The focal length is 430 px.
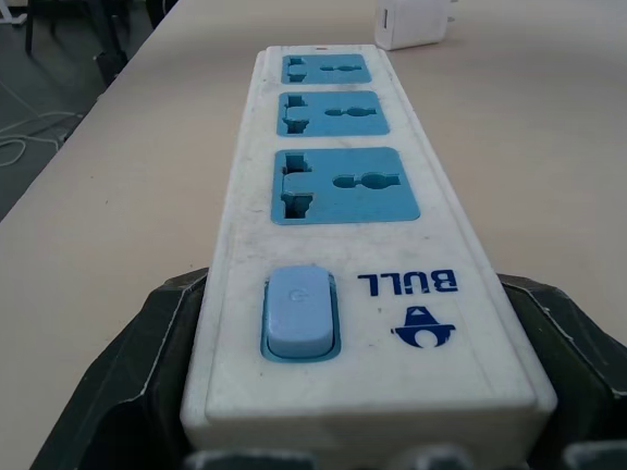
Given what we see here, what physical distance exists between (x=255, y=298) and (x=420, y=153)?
0.063 meters

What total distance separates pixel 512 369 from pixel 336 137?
0.249 feet

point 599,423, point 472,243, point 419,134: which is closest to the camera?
point 599,423

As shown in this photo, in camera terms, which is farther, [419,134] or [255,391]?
[419,134]

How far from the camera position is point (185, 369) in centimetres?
6.6

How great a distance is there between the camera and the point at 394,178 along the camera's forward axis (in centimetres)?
10.4

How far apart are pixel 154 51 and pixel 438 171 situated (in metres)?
0.262

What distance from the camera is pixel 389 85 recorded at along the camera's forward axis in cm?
14.7

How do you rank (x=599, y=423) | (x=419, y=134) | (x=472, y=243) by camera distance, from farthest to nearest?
1. (x=419, y=134)
2. (x=472, y=243)
3. (x=599, y=423)

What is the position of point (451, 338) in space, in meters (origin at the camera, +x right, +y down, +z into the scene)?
(0.021, 0.016, 0.066)

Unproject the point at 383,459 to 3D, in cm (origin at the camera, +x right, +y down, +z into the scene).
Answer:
(1.0, 3.3, 6.3)

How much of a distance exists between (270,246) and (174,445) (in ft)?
0.122

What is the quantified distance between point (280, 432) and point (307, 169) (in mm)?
66

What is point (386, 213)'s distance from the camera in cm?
9.1

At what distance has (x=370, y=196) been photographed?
9.6cm

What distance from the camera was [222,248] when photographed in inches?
3.24

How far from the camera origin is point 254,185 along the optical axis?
0.331ft

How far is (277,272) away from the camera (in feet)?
0.236

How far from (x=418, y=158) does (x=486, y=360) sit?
60 millimetres

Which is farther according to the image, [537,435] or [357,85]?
[357,85]

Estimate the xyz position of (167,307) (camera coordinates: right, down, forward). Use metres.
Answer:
(-0.025, 0.012, 0.072)

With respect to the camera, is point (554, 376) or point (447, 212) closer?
point (554, 376)

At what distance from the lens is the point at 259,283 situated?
0.245 feet
